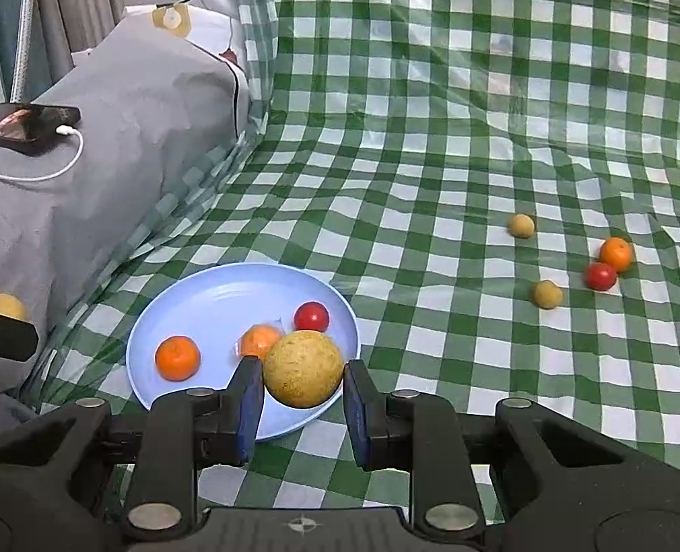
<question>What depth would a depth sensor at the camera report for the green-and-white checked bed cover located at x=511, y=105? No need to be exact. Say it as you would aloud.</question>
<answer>Sixty-seven centimetres.</answer>
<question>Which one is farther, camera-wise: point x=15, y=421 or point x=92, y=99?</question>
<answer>Point x=92, y=99.</answer>
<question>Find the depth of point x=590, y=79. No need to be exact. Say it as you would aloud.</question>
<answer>Sixty-three centimetres.</answer>
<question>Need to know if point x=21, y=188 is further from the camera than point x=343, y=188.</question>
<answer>No.</answer>
